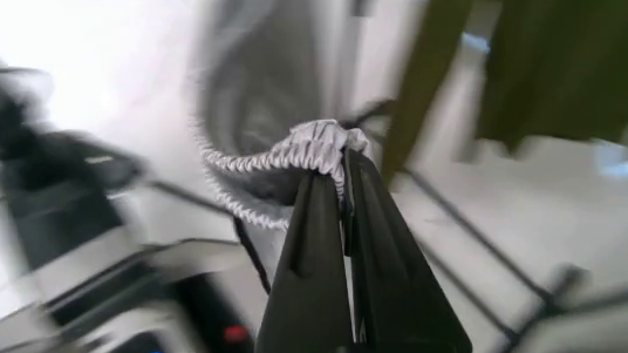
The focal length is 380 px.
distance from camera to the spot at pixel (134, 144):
1.154 m
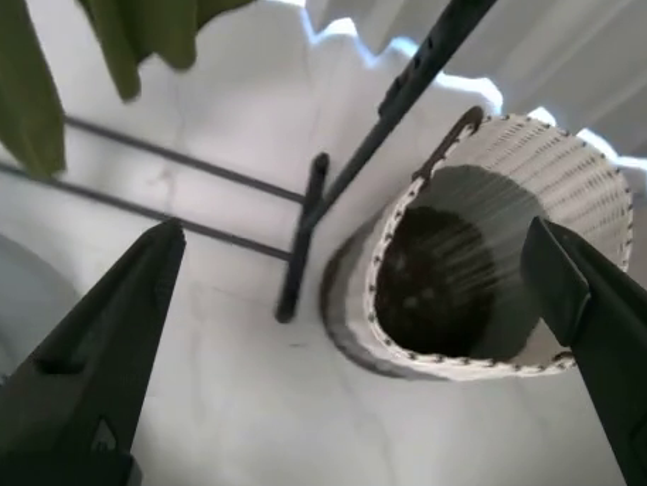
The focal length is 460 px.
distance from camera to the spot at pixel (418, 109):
1.247 m
